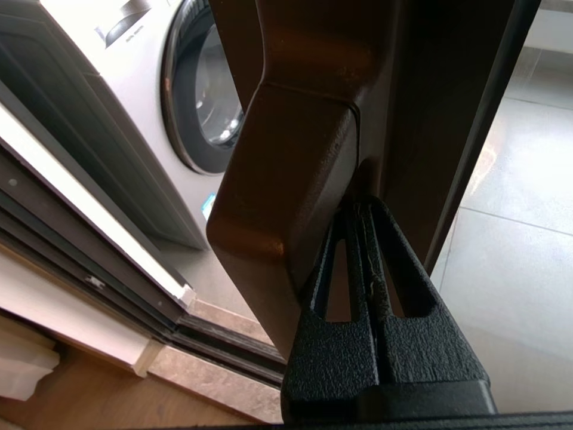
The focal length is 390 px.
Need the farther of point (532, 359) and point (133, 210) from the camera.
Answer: point (133, 210)
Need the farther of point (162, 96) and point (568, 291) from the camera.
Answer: point (568, 291)
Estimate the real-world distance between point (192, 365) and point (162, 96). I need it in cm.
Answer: about 71.3 centimeters
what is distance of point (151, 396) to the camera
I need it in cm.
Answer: about 107.6 centimeters
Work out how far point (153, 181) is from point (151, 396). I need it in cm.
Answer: about 58.7 centimeters
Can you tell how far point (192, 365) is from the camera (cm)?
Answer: about 109.0 centimeters
